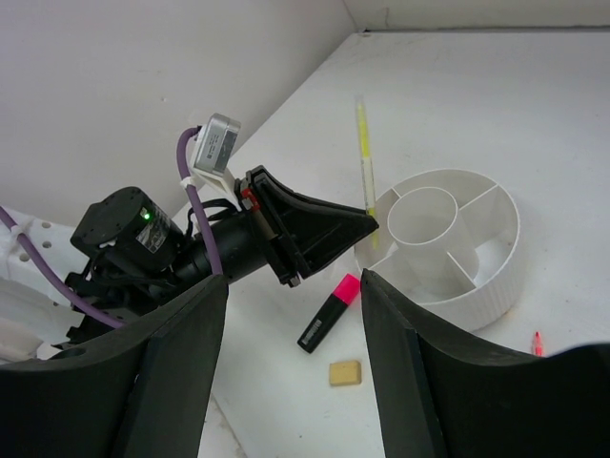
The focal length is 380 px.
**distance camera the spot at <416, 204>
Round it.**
Depth: 0.35 m.

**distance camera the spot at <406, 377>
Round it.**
Depth: 0.08 m.

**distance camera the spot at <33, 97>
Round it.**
Depth: 0.62 m.

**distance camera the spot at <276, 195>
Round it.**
Depth: 0.31 m.

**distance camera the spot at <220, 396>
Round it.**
Depth: 0.47 m.

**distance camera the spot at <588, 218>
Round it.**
Depth: 0.37 m.

